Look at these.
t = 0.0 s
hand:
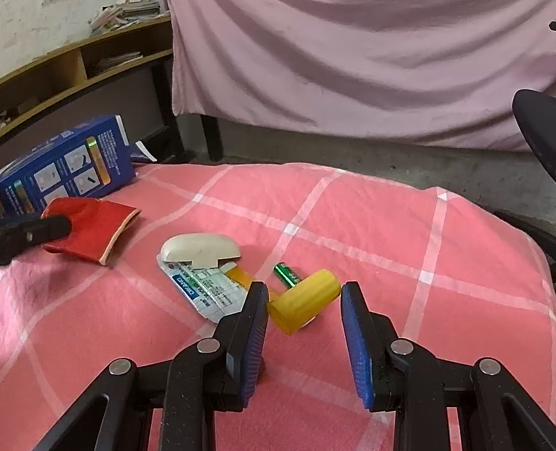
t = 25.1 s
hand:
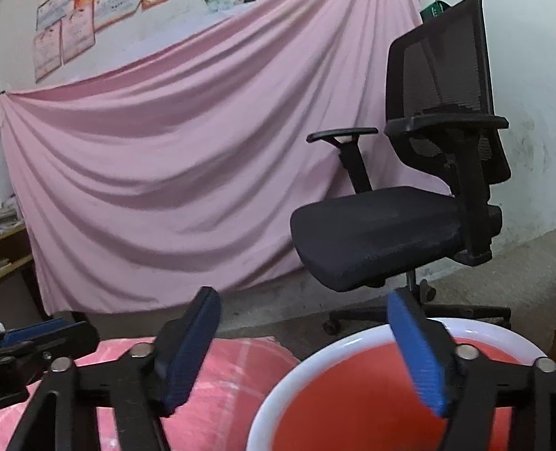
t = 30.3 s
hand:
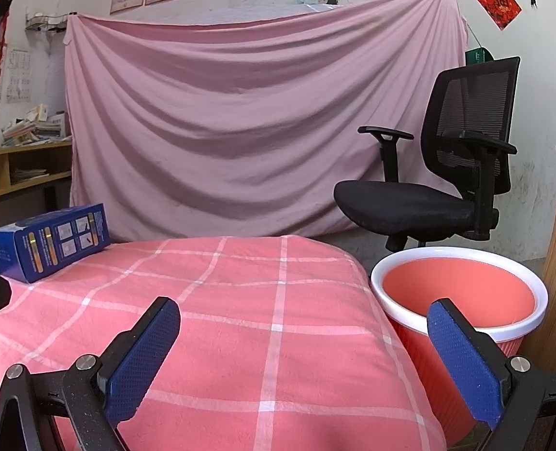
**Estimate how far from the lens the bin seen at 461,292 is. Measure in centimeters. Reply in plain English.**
Seen from the camera, the bin seen at 461,292 lies at a depth of 45.5 cm.

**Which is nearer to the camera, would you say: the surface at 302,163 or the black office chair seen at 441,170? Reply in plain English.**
Between the surface at 302,163 and the black office chair seen at 441,170, the one more in the foreground is the black office chair seen at 441,170.

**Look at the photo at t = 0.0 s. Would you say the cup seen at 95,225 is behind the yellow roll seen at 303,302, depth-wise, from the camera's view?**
yes

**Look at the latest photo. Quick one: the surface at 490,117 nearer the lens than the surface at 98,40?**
yes

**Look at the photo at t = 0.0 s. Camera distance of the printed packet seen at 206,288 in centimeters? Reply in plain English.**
The depth at the printed packet seen at 206,288 is 17.8 cm.

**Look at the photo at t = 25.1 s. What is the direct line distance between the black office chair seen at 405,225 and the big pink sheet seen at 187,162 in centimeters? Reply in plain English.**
The estimated distance from the big pink sheet seen at 187,162 to the black office chair seen at 405,225 is 74.9 cm.

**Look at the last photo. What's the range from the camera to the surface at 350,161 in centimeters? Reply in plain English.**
From where the picture was taken, the surface at 350,161 is about 116.7 cm away.

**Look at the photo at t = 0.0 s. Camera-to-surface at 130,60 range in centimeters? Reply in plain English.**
The distance from the camera to the surface at 130,60 is 82.9 cm.

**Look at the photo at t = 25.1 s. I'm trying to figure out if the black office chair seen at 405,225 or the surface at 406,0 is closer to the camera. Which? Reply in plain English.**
Between the black office chair seen at 405,225 and the surface at 406,0, the one that comes first in depth is the black office chair seen at 405,225.

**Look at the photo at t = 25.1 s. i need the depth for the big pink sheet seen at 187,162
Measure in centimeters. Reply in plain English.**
Along the camera's viewing axis, the big pink sheet seen at 187,162 is 98.0 cm out.

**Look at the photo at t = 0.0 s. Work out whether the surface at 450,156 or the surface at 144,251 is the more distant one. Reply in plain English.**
Looking at the surface at 450,156 and the surface at 144,251, the one further back is the surface at 450,156.

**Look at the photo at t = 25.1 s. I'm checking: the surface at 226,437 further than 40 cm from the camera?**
no

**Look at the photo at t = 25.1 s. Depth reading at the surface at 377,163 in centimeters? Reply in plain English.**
Seen from the camera, the surface at 377,163 lies at a depth of 96.7 cm.

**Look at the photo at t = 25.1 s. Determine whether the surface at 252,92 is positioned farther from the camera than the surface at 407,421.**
yes

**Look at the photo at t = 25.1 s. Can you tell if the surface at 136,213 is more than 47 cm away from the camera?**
yes

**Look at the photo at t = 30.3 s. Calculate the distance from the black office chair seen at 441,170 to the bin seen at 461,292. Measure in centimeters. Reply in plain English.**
The actual distance between the black office chair seen at 441,170 and the bin seen at 461,292 is close to 69.5 cm.

